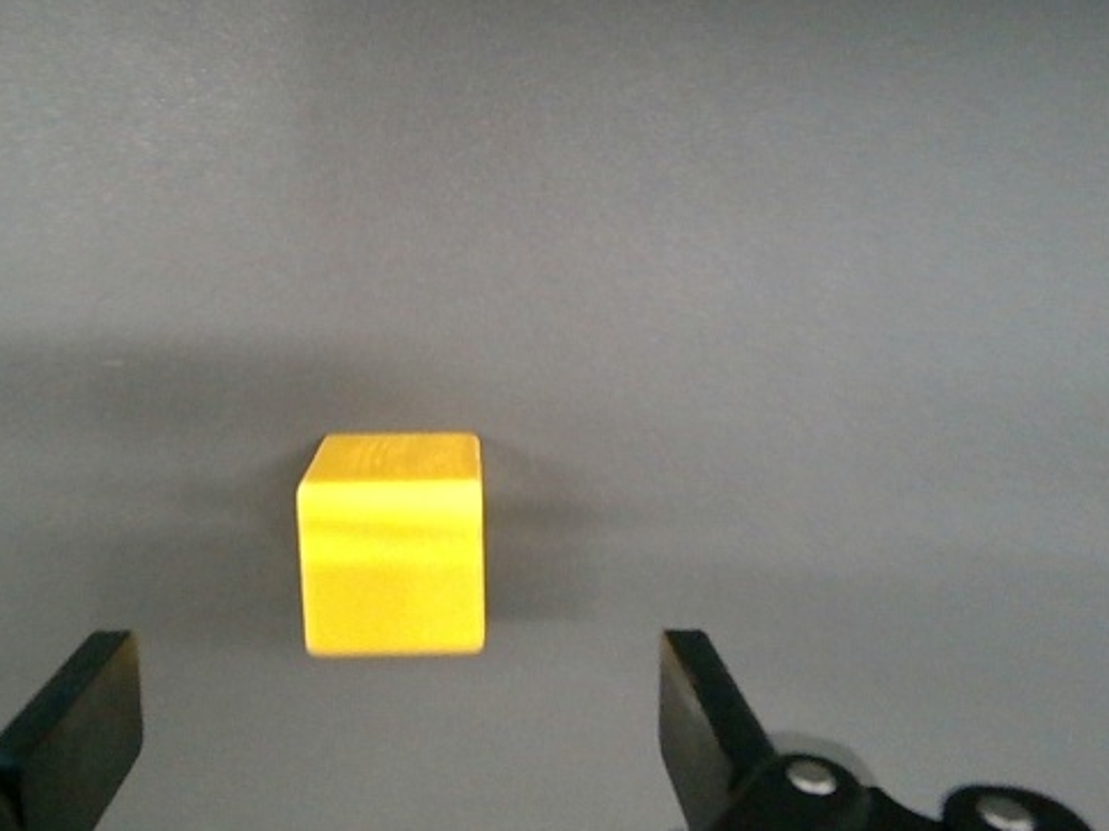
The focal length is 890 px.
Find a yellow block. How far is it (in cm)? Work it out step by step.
Pixel: (391, 503)
Endpoints: (300, 546), (484, 542)
Apparent size = √((484 - 300)² + (546 - 542)²) = 184 px
Actual size ≈ 4.9 cm
Distance from the camera = focal length · actual size / apparent size = 890 · 4.9 / 184 = 23.7 cm
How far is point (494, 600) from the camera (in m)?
0.30
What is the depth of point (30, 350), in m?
0.28
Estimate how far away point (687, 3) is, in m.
0.27
